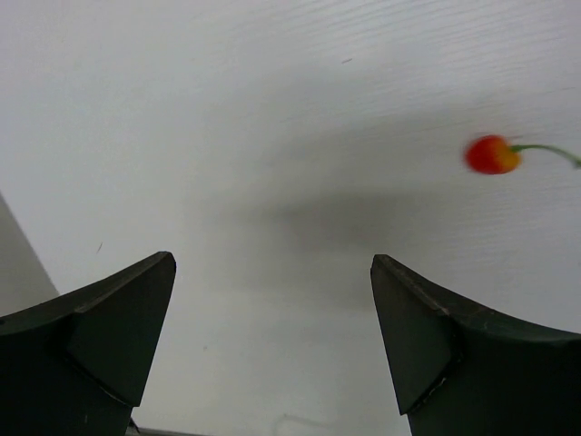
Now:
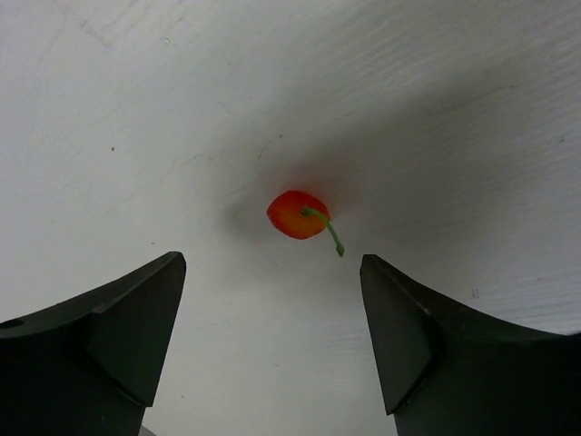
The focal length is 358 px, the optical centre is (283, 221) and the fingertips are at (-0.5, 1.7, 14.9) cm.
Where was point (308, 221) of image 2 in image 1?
[513, 156]
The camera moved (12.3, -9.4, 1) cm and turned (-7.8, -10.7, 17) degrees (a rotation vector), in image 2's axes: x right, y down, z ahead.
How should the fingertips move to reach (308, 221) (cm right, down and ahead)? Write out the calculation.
Match in image 1: (513, 156)
Lens distortion: small
Corrected for the turn = (513, 156) rotated by (7.8, 10.7, -17) degrees = (592, -1)
Parallax in x = 592 - 308 = 284 px
Pixels from centre = 592 - 283 = 309 px
Depth = (focal length × move right - pixels from centre × move ahead) / parallax = (358 × 12.3 - 309 × 1) / 284 = (4403.4 - 309) / 284 = 4094.4 / 284 = 14.4 cm
Right of the camera = (x - centre x) × depth / focal length = (308 - 283) × 14.4 / 358 = 1.0 cm
Down from the camera = (y - centre y) × depth / focal length = (221 - 221) × 14.4 / 358 = 0.0 cm
From the fingertips = (right, down, depth) - fingertips = (1.0, 0.0, 14.4) - (-0.5, 1.7, 14.9) = (1.5, -1.7, -0.5) cm
Between the fingers? maybe
